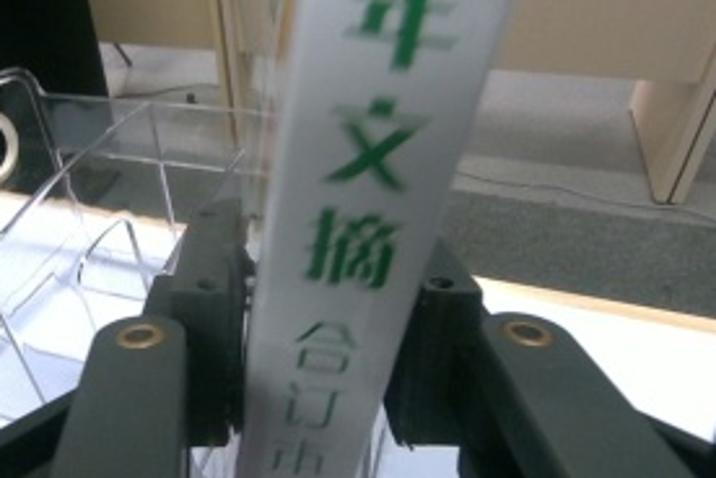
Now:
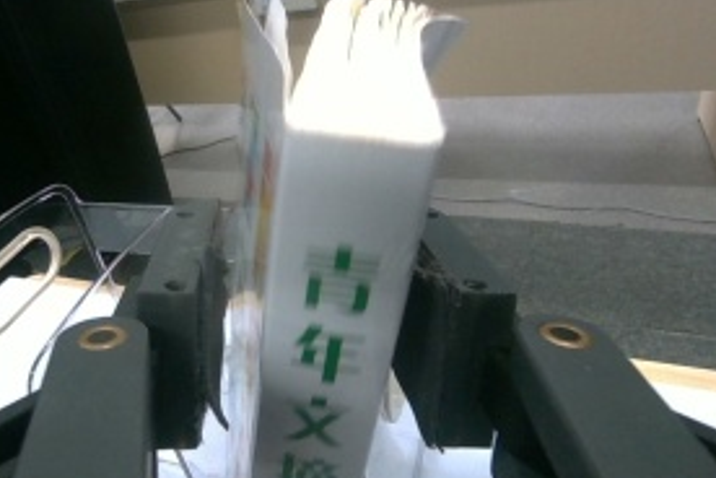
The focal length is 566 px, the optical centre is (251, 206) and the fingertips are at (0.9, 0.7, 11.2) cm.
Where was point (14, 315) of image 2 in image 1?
out of view
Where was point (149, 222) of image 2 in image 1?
[112, 121]
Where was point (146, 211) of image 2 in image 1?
[107, 109]
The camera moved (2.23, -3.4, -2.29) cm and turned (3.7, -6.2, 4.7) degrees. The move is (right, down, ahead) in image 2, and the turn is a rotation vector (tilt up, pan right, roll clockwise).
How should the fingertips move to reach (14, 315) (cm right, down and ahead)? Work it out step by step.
Same point in image 1: out of view, so can't triangulate
Depth ≈ 32.9 cm
Right of the camera = (x - centre x) · depth / focal length = (14 - 251) · 32.9 / 566 = -13.8 cm
Down from the camera = (y - centre y) · depth / focal length = (315 - 206) · 32.9 / 566 = 6.3 cm
Offset = (right, down, depth) - fingertips = (-13.8, 6.3, 32.9) - (0.9, 0.7, 11.2) = (-14.7, 5.6, 21.7) cm
Would the fingertips close on that exact spot? no
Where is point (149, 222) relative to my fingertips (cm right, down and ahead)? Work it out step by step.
Same point in image 1: (112, 121)
Lens distortion: small
With the camera's turn undone = (112, 121) rotated by (-3.7, 6.2, -4.7) degrees = (171, 168)
Shift in y = 168 - 222 = -54 px
Pixels from centre = 168 - 206 = -38 px
Depth = (focal length · move down - pixels from centre · move ahead) / shift = (566 · (-3.4) - (-38) · (-2.29)) / (-54) = (-1924.4 - 87.02) / (-54) = -2011.42 / (-54) = 37.2 cm
Right of the camera = (x - centre x) · depth / focal length = (149 - 251) · 37.2 / 566 = -6.7 cm
Down from the camera = (y - centre y) · depth / focal length = (222 - 206) · 37.2 / 566 = 1.1 cm
Offset = (right, down, depth) - fingertips = (-6.7, 1.1, 37.2) - (0.9, 0.7, 11.2) = (-7.6, 0.4, 26.0) cm
Would the fingertips close on that exact spot? no
